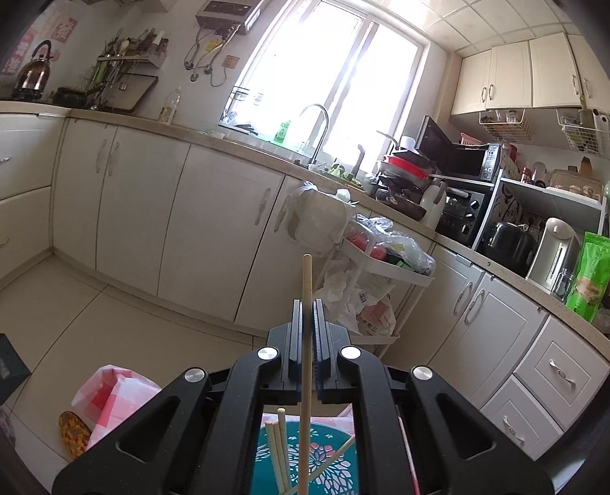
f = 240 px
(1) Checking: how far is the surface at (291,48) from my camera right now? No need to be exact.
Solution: 113 centimeters.
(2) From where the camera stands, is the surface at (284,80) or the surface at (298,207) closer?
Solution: The surface at (298,207).
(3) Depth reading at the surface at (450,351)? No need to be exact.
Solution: 71 centimeters.
